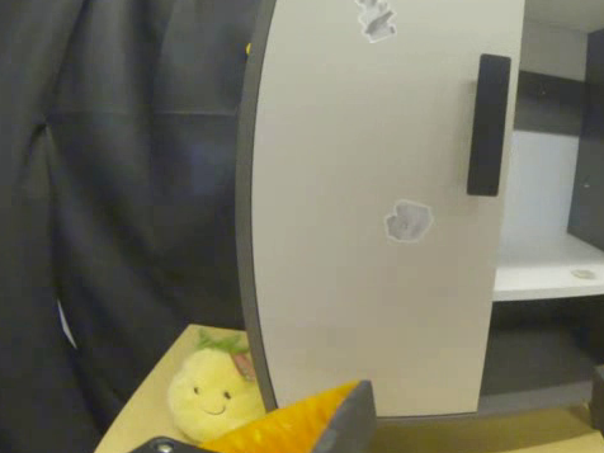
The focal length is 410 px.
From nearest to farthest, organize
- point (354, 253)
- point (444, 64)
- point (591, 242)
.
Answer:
point (444, 64) → point (354, 253) → point (591, 242)

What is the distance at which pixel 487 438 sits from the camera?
54.6 cm

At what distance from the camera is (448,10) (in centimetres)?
33.9

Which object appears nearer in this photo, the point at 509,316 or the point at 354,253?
the point at 354,253

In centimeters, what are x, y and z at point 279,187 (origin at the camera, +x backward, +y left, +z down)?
(-41.3, 2.3, -4.4)

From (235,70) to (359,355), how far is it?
29.32 inches

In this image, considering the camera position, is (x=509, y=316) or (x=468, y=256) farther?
(x=509, y=316)

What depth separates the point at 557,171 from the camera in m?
0.641

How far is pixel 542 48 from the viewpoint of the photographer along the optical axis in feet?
1.867

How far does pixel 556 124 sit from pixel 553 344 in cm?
47.0

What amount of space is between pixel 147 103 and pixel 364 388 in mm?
940

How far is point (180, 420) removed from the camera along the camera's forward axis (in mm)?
545

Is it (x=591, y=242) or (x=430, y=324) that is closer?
(x=430, y=324)

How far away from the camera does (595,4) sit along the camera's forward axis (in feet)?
1.309

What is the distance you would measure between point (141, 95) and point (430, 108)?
0.784 metres

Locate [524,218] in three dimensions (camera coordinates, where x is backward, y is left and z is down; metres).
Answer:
(-0.683, -0.417, -0.011)

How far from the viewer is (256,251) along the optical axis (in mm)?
436

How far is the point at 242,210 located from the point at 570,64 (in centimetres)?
64.2

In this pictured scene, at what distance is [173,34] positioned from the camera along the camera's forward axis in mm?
870

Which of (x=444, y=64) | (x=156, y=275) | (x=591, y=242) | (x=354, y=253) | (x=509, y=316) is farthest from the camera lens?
(x=156, y=275)

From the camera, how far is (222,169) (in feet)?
3.070

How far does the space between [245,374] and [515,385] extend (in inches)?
15.93

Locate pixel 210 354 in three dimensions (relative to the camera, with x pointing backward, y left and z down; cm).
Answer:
(-61.2, 16.3, 22.5)
